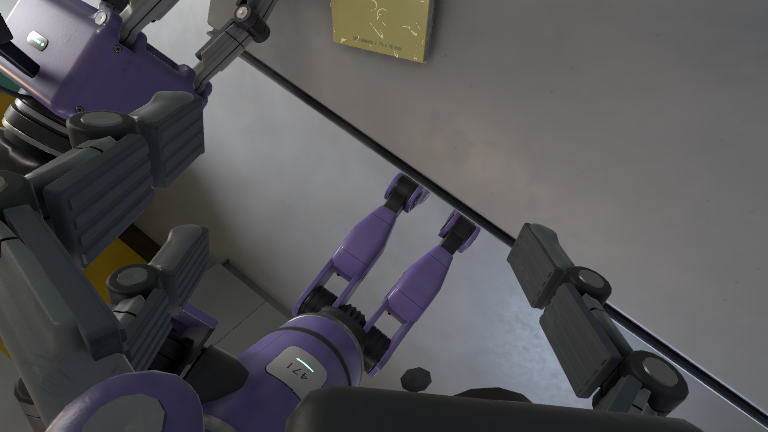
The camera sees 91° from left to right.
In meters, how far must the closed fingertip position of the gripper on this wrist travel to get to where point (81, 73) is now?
0.177

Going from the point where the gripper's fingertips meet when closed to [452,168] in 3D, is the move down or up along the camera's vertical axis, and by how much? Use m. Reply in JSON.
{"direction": "up", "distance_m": 0.040}

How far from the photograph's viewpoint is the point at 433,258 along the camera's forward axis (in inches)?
40.62

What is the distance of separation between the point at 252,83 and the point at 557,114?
5.968 feet

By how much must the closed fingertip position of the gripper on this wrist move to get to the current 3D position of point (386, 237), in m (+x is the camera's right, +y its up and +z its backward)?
(0.013, -0.058, -0.884)

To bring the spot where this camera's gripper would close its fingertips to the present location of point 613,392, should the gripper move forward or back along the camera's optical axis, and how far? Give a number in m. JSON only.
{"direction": "back", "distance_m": 0.059}

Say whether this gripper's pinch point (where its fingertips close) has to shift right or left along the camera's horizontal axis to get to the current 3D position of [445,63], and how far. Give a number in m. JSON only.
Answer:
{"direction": "right", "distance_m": 0.051}

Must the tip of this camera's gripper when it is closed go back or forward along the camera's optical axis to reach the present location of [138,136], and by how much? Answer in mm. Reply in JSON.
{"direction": "back", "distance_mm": 59}

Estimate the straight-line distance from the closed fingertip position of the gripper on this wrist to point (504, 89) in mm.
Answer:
171

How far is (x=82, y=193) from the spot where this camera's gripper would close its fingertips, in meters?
0.096

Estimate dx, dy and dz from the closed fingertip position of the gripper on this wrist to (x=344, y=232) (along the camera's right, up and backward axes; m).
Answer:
(-0.198, -0.084, -1.796)

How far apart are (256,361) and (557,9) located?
603 mm

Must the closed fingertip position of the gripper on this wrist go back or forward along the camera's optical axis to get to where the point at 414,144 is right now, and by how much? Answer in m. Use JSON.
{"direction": "forward", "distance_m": 0.160}

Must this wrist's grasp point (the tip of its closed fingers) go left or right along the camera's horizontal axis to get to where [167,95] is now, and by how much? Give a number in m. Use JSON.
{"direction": "left", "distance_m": 0.061}

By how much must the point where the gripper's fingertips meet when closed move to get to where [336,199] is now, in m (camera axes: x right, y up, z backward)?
(-0.230, 0.083, -1.729)

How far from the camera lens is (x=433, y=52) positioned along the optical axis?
0.911 ft

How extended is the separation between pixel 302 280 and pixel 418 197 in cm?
134.8

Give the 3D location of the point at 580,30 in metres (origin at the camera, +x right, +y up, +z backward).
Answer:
(0.122, 0.115, -0.235)

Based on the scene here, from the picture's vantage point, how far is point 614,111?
0.244 m

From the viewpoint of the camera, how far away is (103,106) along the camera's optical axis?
0.214 meters
